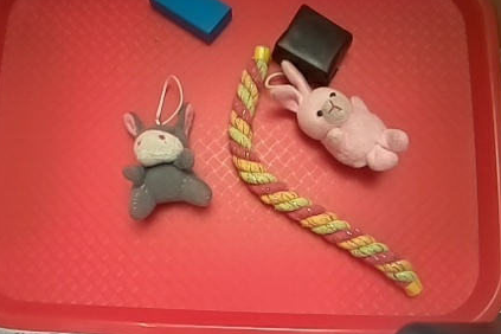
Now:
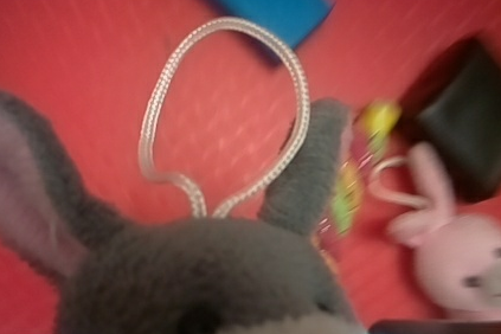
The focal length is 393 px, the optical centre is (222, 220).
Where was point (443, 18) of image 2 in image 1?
[295, 5]
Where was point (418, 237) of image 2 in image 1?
[295, 105]
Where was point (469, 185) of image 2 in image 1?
[313, 74]
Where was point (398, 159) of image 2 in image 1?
[279, 74]
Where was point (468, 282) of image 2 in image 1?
[318, 114]
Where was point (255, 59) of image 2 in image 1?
[199, 42]
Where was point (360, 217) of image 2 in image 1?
[267, 109]
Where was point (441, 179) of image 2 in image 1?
[298, 74]
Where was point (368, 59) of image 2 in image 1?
[257, 32]
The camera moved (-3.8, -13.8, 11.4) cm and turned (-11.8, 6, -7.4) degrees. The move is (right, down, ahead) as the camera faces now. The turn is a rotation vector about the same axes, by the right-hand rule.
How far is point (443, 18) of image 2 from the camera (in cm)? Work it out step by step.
Match in image 1: (295, 5)
Lens distortion: too large to triangulate
Depth ≈ 15.4 cm
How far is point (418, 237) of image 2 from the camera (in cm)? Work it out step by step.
Match in image 1: (295, 105)
Lens distortion: small
Corrected for the turn = (295, 105) rotated by (11.8, -6, 7.4) degrees = (278, 22)
Disparity in y = 22 − 237 = -215 px
Pixels from centre = 22 − 220 = -198 px
Depth = (focal length × move down − pixels from centre × move ahead) ÷ disparity = (393 × (-13.8) − (-198) × 11.4) ÷ (-215) = (-5423.4 − (-2257.2)) ÷ (-215) = -3166.2 ÷ (-215) = 14.7 cm
